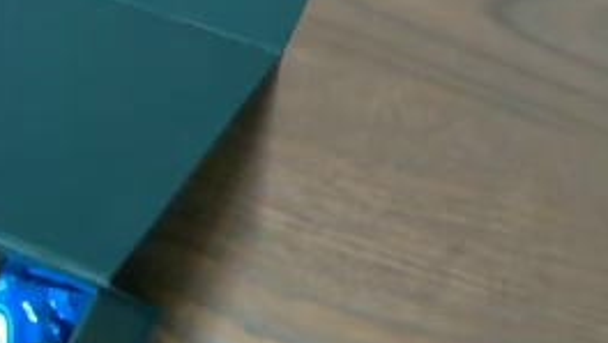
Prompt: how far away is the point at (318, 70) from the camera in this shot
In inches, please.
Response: Maybe 18.2 inches.

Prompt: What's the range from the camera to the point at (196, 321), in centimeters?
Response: 42.6 centimeters, roughly.

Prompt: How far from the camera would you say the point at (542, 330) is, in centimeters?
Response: The camera is 39.8 centimeters from the point at (542, 330).

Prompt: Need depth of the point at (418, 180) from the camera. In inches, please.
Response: Its depth is about 17.1 inches.

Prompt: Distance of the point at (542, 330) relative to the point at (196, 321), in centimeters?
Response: Estimated: 18.8 centimeters.

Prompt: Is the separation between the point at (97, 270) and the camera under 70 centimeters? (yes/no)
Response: yes

